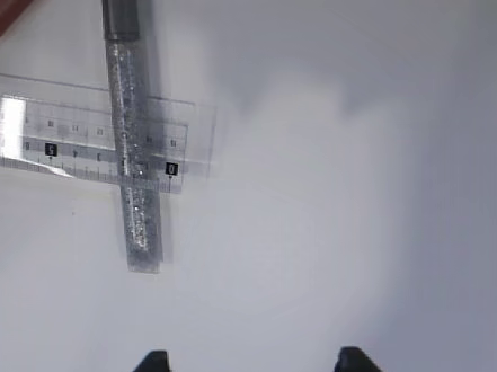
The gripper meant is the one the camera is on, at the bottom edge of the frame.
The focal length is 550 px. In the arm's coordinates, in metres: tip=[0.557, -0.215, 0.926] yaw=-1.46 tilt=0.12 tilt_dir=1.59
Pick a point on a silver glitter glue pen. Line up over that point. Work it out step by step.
Silver glitter glue pen: at (125, 67)
Going straight down, the gripper lands at: (278, 187)
Offset right in the image ~ -0.061 m
Offset up in the image ~ 0.049 m
Image right, in the arm's axes = (cos(yaw), sin(yaw)) = (cos(-1.46), sin(-1.46)) = (0.111, -0.994)
Image up, in the arm's axes = (-sin(yaw), cos(yaw)) = (0.994, 0.111)
Move = offset right * image right + offset up * image up = -0.061 * (0.111, -0.994) + 0.049 * (0.994, 0.111) = (0.042, 0.066) m
New position = tip + move = (0.557, -0.215) + (0.042, 0.066) = (0.599, -0.149) m
Distance to move = sqrt(0.042**2 + 0.066**2) = 0.078 m
Lined up already (within 0.02 m)? 0.078 >= 0.02, so no
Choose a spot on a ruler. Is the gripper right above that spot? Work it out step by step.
Ruler: at (12, 129)
Going straight down, the gripper lands at: (278, 187)
Offset right in the image ~ -0.109 m
Offset up in the image ~ 0.024 m
Image right, in the arm's axes = (cos(yaw), sin(yaw)) = (cos(-1.46), sin(-1.46)) = (0.111, -0.994)
Image up, in the arm's axes = (-sin(yaw), cos(yaw)) = (0.994, 0.111)
Move = offset right * image right + offset up * image up = -0.109 * (0.111, -0.994) + 0.024 * (0.994, 0.111) = (0.012, 0.111) m
New position = tip + move = (0.557, -0.215) + (0.012, 0.111) = (0.569, -0.104) m
Distance to move = sqrt(0.012**2 + 0.111**2) = 0.112 m
Lined up (within 0.02 m)? 0.112 >= 0.02, so no
